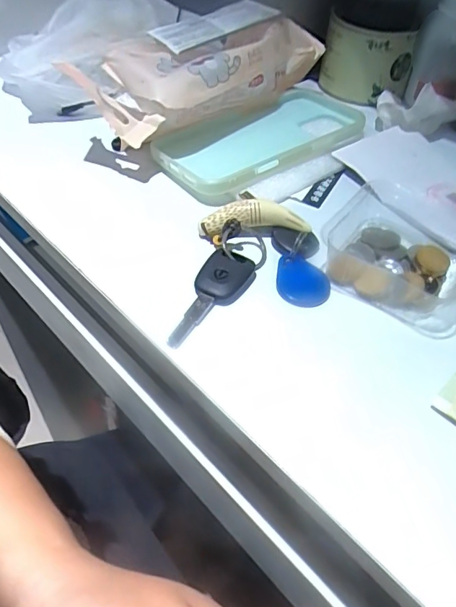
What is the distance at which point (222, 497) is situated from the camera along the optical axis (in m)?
0.338

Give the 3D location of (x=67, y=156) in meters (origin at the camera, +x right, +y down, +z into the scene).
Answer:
(-0.149, -0.136, 0.442)

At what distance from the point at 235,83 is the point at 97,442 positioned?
1.379ft

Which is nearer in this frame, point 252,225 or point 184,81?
point 252,225

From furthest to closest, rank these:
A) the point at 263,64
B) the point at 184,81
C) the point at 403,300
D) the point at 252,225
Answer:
the point at 263,64 > the point at 184,81 > the point at 252,225 > the point at 403,300

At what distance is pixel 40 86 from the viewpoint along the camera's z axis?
0.392 meters

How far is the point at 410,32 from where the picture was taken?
40.1 centimetres

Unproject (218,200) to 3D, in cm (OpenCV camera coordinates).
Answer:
(-0.6, -7.1, 33.0)

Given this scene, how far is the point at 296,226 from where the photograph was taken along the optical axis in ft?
1.000

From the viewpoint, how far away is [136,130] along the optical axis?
1.120ft

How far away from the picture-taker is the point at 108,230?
0.561m

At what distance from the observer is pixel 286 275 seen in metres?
0.290

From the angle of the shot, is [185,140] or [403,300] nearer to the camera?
[403,300]

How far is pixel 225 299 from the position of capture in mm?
269

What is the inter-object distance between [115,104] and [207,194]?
91mm

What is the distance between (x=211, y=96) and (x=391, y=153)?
0.144 m

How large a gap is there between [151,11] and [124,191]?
0.164 meters

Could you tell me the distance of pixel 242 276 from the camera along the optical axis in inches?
10.87

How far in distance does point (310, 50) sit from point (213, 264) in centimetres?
24.8

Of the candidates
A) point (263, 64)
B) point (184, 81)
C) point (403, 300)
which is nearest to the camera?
point (403, 300)

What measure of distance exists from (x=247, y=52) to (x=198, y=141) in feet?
0.245

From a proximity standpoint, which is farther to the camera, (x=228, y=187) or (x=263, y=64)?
(x=263, y=64)

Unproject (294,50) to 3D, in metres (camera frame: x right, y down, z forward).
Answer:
(0.055, -0.211, 0.398)
